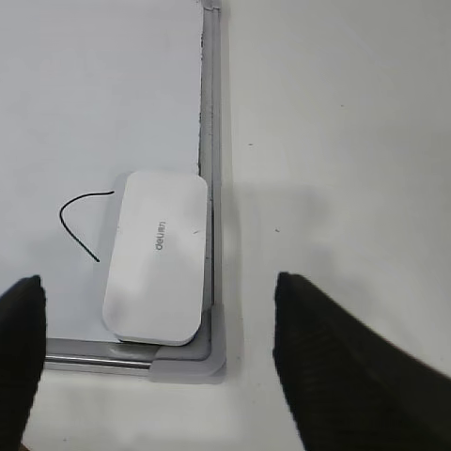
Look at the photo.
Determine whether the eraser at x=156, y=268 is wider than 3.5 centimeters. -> Yes
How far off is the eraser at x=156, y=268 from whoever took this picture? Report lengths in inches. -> 11.6 inches
